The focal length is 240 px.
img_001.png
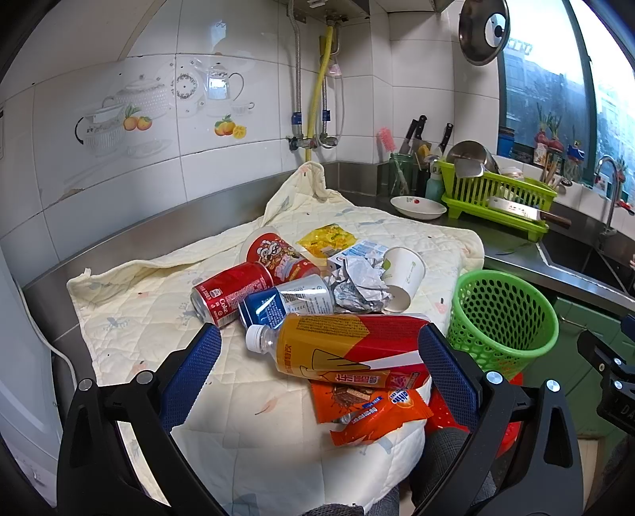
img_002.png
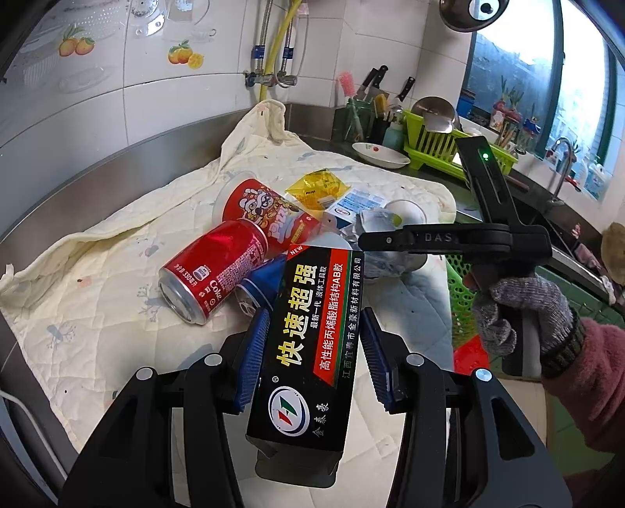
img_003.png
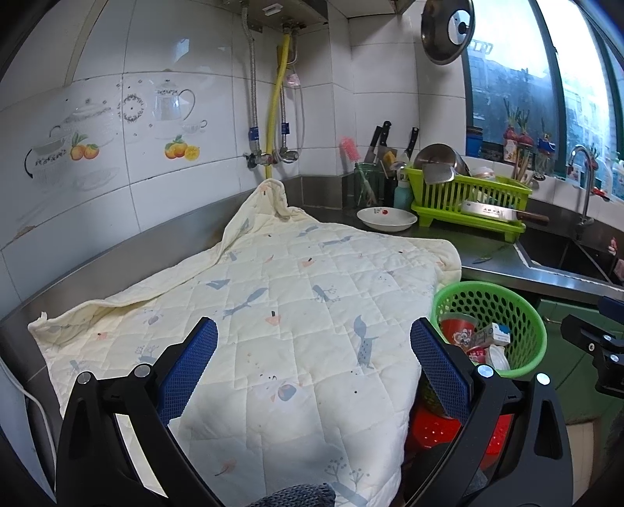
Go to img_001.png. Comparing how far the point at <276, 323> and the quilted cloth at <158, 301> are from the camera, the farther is the quilted cloth at <158, 301>.
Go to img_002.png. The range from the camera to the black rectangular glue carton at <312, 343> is 103 millimetres.
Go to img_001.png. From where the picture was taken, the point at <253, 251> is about 373 millimetres away.
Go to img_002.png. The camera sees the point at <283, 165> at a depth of 529 millimetres.
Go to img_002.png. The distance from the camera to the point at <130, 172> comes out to 292 millimetres.
